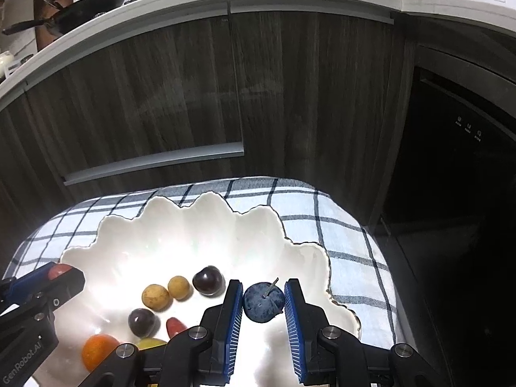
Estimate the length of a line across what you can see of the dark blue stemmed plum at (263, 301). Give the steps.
Real span ≈ 1.9 cm
Endpoints: (257, 282), (270, 320)
Span in the image = √((270 - 257)² + (320 - 282)²) = 40 px
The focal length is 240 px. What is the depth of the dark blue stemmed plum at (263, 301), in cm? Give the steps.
Depth = focal length · real span / span in the image = 240 · 1.9 / 40 = 11.4 cm
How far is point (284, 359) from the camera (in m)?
0.170
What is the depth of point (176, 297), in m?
0.218
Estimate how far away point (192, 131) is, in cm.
53.3
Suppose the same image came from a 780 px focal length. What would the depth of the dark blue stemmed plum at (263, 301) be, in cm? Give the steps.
Depth = focal length · real span / span in the image = 780 · 1.9 / 40 = 37.0 cm
